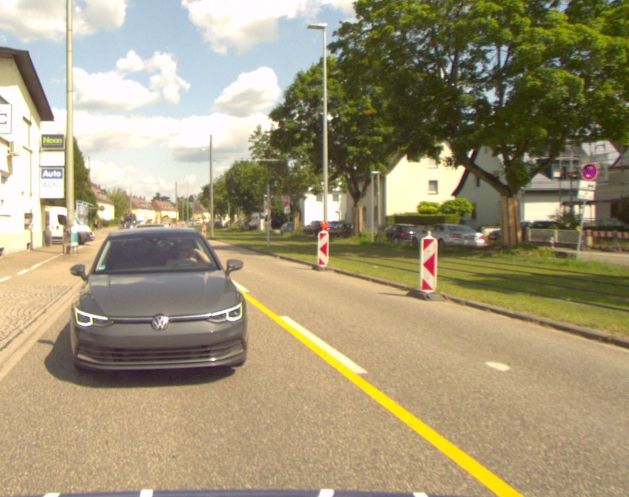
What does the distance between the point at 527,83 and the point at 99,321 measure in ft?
69.3

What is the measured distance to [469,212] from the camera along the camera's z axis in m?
49.7

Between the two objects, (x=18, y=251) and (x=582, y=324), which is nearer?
(x=582, y=324)

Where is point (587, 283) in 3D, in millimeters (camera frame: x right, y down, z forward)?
(6599, 843, 16921)

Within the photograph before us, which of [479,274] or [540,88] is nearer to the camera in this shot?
[479,274]

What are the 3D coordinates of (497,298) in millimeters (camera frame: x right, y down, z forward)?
(3400, 984, 12663)

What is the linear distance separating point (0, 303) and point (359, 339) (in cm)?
670

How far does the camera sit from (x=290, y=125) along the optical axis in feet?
128

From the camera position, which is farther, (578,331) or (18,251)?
(18,251)

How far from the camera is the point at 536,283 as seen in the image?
1630 cm

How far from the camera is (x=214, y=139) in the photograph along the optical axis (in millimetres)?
51723

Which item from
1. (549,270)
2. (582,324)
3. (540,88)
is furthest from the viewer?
(540,88)

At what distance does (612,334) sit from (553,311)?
2.23 m

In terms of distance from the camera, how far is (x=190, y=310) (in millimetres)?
4973

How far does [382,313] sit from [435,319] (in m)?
0.80

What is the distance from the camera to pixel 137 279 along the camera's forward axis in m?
6.85

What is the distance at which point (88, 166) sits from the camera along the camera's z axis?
2678 inches

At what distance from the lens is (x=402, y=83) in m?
24.8

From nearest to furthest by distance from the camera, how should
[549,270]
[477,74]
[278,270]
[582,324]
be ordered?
[582,324] → [278,270] → [549,270] → [477,74]

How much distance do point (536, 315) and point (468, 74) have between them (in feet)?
72.2

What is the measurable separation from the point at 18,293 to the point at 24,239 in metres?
12.8

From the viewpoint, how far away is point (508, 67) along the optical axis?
2540 cm

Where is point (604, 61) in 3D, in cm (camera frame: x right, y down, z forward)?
(891, -624, 2124)
